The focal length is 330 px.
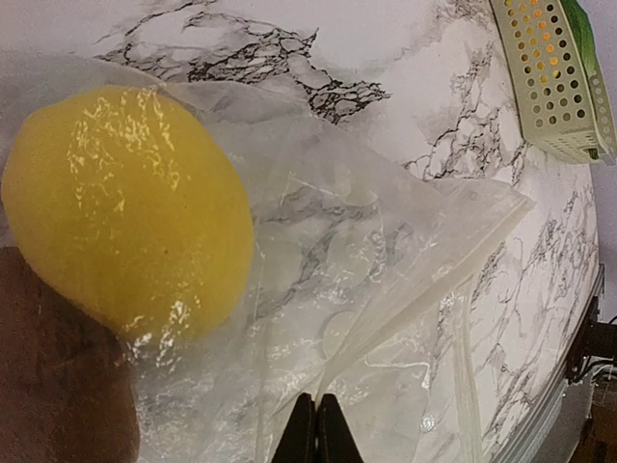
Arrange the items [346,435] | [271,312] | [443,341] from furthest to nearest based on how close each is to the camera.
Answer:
1. [443,341]
2. [271,312]
3. [346,435]

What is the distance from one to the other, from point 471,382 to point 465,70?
10.12 inches

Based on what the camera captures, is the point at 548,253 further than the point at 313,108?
Yes

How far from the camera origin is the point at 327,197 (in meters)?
0.156

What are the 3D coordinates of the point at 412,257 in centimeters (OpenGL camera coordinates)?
(5.8, -1.1, -18.7)

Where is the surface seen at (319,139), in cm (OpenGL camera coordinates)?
(0.2, 4.8, -15.4)

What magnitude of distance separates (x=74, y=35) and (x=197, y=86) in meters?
0.063

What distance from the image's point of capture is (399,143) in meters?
0.182

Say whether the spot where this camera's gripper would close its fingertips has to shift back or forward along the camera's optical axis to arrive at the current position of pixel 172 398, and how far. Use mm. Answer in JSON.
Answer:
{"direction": "forward", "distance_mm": 23}

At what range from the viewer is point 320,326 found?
0.155 m

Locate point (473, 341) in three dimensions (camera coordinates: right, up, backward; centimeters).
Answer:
(12.4, -8.1, -22.5)

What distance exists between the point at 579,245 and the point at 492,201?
328mm

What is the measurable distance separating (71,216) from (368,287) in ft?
0.459

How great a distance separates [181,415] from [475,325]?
0.695 ft

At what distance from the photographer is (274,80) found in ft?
0.466

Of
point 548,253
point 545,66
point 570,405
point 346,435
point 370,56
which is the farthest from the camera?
point 570,405

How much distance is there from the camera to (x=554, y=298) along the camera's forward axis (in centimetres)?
33.1

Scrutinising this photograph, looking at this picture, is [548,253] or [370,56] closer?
[370,56]

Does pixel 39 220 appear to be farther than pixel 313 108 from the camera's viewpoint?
No

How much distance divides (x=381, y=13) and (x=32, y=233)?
0.225 meters

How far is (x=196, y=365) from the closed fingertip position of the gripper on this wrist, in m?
0.056

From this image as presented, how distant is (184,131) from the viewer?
96 mm

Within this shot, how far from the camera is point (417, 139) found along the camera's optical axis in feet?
0.626

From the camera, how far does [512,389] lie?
273mm

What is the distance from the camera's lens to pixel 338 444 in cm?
6.5

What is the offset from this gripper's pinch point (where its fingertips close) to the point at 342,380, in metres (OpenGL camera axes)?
(0.015, -0.025, -0.074)

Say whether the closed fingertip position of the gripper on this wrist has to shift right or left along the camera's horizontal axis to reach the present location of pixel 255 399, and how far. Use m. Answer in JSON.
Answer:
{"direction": "left", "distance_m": 0.028}
